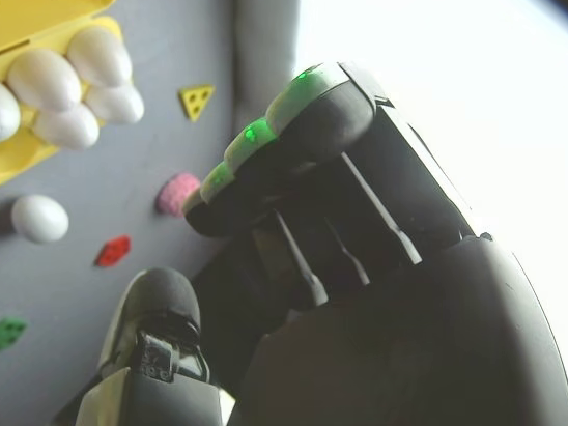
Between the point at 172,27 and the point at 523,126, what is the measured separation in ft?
1.256

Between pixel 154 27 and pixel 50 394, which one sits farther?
pixel 50 394

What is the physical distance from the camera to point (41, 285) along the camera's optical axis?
45.0 centimetres

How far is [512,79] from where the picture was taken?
1.059 ft

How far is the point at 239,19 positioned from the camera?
0.434 meters

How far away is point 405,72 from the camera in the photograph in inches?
14.68

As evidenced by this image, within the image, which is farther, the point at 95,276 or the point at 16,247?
the point at 95,276

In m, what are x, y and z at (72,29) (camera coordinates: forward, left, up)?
(0.268, 0.152, 0.132)

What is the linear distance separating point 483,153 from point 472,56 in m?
0.111

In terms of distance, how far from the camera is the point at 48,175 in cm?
36.9

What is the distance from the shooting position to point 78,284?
50.7cm

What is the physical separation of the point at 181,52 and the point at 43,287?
1.094 feet

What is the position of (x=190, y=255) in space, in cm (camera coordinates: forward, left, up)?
(75.0, 19.8, -9.1)

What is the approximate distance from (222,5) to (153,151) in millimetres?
196

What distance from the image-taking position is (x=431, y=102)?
1.242ft

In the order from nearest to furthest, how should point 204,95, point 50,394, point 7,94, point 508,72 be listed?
1. point 7,94
2. point 508,72
3. point 204,95
4. point 50,394

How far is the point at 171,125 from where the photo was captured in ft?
1.545

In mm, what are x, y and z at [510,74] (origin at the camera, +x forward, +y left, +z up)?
(322, -223, 138)

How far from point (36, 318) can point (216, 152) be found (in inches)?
13.54

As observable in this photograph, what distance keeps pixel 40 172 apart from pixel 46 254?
118mm

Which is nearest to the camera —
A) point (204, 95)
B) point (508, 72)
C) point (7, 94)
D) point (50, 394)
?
point (7, 94)

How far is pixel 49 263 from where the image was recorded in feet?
1.442

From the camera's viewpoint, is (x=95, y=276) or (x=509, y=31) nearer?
(x=509, y=31)
